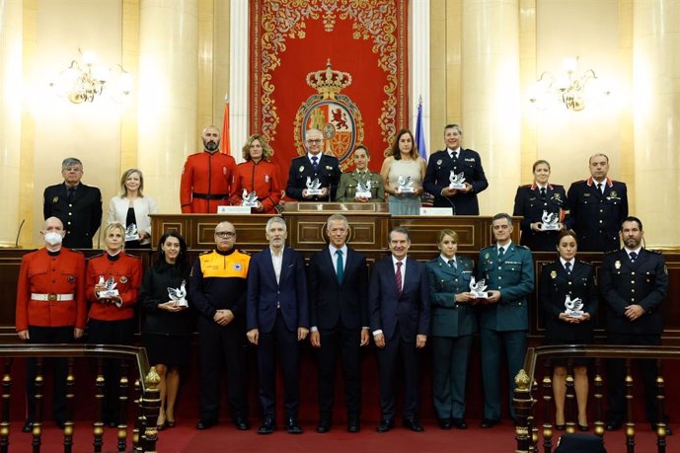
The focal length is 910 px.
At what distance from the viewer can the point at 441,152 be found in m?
8.48

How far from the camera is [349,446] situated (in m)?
6.45

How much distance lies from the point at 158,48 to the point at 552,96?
5.06 meters

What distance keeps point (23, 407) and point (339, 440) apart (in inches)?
107

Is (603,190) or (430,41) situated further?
(430,41)

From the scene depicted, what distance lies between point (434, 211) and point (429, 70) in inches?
195

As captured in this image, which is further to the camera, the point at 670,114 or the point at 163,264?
the point at 670,114

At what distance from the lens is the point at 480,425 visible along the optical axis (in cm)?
725

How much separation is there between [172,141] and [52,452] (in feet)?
18.0

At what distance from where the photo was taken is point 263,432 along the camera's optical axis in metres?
6.88

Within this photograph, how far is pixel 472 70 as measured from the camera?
37.2ft

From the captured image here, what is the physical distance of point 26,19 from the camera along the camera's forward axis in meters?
11.5

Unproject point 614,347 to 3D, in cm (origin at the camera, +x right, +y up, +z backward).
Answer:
(173, -77, -574)

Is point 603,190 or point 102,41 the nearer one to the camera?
point 603,190

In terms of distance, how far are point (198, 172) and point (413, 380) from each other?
2940mm

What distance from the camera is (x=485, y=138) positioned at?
11189 mm

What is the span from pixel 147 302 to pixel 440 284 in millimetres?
2323

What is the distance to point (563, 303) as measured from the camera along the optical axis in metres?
7.24

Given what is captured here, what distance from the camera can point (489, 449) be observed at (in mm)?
6355

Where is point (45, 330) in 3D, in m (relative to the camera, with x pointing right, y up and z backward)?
(-2.32, -0.82, -7.19)

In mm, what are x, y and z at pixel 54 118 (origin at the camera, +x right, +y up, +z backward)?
(-3591, 1354, -11460)

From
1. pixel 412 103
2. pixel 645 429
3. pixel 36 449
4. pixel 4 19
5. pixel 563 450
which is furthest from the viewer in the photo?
pixel 412 103

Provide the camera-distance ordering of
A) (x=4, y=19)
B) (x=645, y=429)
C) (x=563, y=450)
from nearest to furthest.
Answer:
(x=563, y=450), (x=645, y=429), (x=4, y=19)
